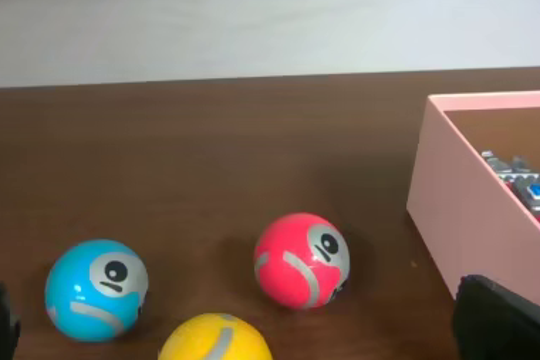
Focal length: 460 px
Relative position in the image: is the yellow ball at (x=213, y=357) right or left of the blue ball at (x=97, y=286)?
[A] left
[B] right
B

Say the robot moves its gripper 30 cm forward in the direction it's pointing. Would the fingertips end up past where they'd be level with the red ball at (x=301, y=256)?
[A] No
[B] Yes
B

Keeping the red ball at (x=301, y=256) where it is, which way must the blue ball at (x=97, y=286) be moved to reach it, right or left?
[A] left
[B] right
B

Up or down in the image: which way must the red ball at (x=301, y=256) move to reach the yellow ball at (x=213, y=357)?
[A] down
[B] up
A

The blue ball at (x=97, y=286) won't move. To reach it, does the yellow ball at (x=213, y=357) go up or down in the image?
[A] up
[B] down
A

